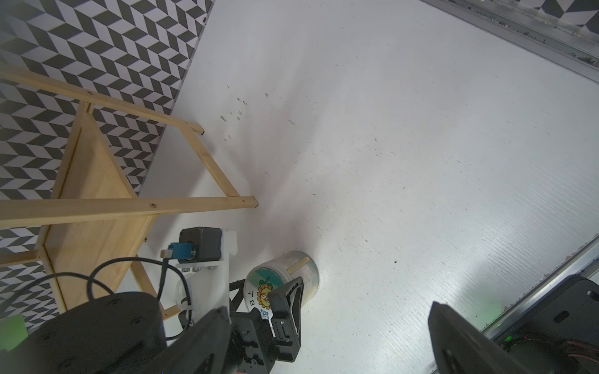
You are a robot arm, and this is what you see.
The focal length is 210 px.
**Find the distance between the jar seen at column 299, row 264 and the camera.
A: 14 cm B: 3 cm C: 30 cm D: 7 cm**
C: 30 cm

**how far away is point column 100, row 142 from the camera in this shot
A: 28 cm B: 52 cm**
A: 28 cm

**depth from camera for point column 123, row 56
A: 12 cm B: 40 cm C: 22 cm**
B: 40 cm

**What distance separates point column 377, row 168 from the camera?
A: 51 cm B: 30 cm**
B: 30 cm

